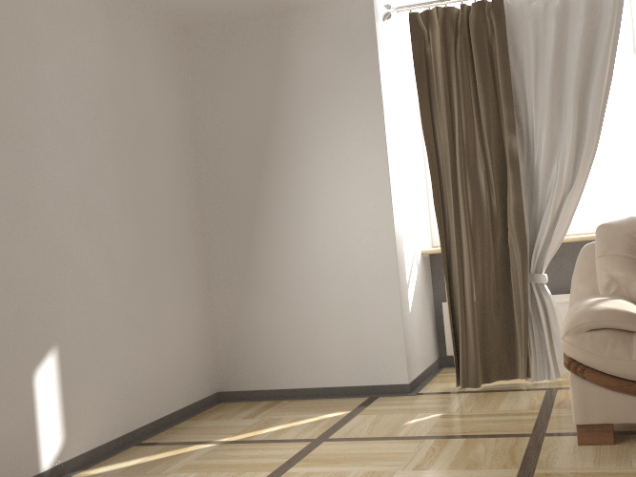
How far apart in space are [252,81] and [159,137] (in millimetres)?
681

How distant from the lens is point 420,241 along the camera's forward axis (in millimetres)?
5440

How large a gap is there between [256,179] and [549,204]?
5.67 feet

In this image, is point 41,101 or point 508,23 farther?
point 508,23

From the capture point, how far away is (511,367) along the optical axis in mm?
4844

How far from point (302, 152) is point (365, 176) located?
41 centimetres

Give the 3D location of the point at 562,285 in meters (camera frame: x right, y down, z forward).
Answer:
(1.58, 0.31, 5.40)

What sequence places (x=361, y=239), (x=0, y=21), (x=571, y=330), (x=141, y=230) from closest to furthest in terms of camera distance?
(x=571, y=330), (x=0, y=21), (x=141, y=230), (x=361, y=239)

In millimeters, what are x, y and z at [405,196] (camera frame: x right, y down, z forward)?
(540, -261, 5172)

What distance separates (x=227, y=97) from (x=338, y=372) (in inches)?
70.0

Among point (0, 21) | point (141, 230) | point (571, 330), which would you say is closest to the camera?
point (571, 330)

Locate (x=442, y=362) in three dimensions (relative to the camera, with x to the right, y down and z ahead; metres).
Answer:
(0.84, 0.83, 5.67)

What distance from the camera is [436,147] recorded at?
16.0ft

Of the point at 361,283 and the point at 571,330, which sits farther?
the point at 361,283

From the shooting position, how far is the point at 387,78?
500cm

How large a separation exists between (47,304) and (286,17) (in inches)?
88.8

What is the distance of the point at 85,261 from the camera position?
406 centimetres

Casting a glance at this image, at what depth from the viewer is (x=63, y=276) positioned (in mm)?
3890

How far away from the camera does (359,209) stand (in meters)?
4.90

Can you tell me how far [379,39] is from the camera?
4880mm

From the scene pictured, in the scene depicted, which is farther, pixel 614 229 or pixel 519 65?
pixel 519 65

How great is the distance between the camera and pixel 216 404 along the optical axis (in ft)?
16.8

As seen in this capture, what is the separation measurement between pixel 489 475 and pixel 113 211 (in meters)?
2.29
